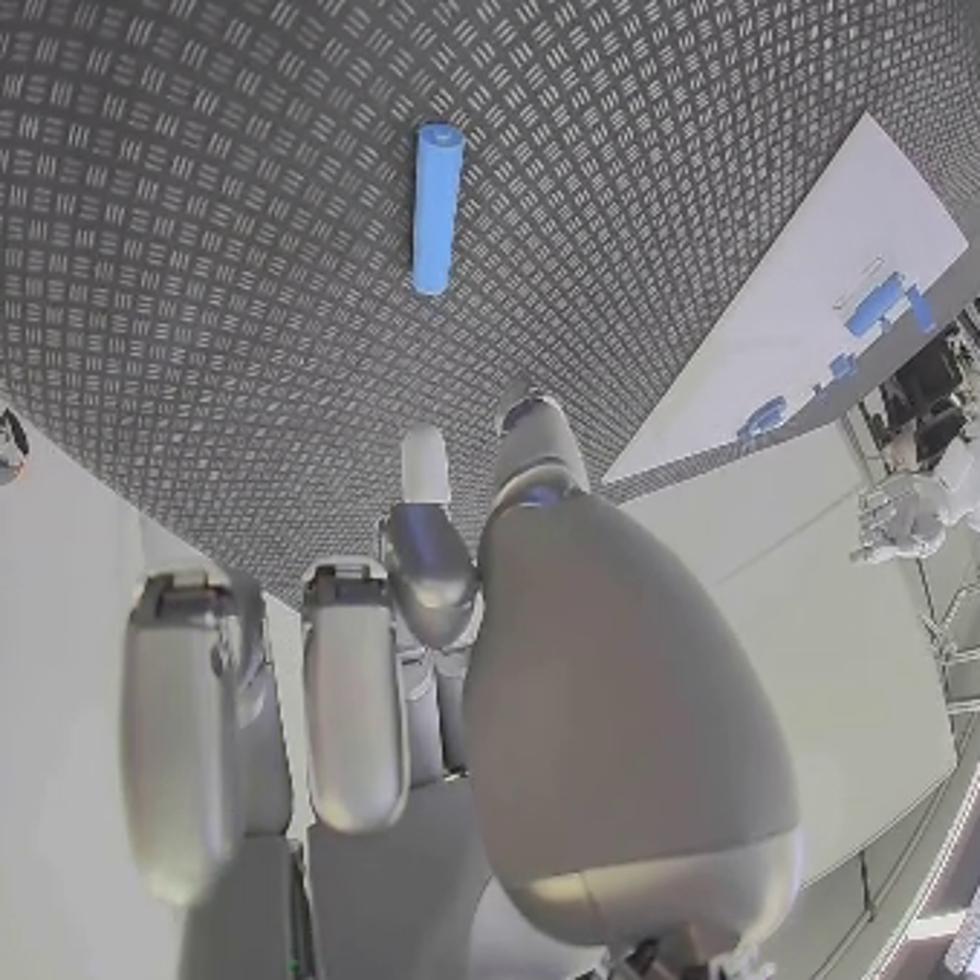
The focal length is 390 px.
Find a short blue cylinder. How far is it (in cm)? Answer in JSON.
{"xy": [440, 145], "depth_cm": 9.1}
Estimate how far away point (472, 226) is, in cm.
13.4
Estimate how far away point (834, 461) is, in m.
1.045
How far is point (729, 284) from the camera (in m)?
0.213
